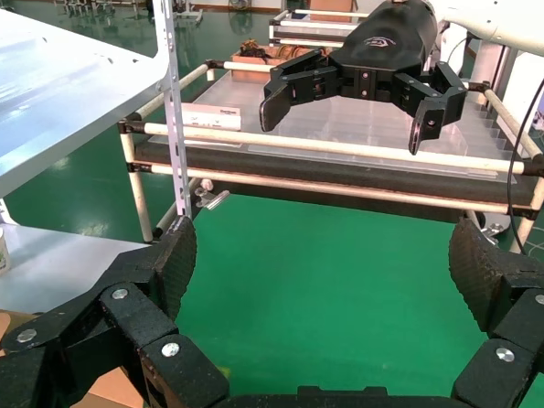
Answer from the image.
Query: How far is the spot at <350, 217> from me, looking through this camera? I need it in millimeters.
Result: The range from the camera to the spot at <350, 217> is 768 mm.
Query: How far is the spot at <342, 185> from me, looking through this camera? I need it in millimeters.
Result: The range from the camera to the spot at <342, 185> is 977 mm.
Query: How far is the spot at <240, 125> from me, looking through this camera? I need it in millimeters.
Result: The range from the camera to the spot at <240, 125> is 1064 mm.
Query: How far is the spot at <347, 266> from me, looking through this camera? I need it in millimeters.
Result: The range from the camera to the spot at <347, 266> is 661 mm.
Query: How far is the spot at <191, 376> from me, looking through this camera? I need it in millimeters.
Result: The range from the camera to the spot at <191, 376> is 83 mm.
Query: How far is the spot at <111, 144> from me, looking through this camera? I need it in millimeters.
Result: The range from the camera to the spot at <111, 144> is 2826 mm.
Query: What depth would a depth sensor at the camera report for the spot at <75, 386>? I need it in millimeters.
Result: The spot at <75, 386> sits 105 mm from the camera.
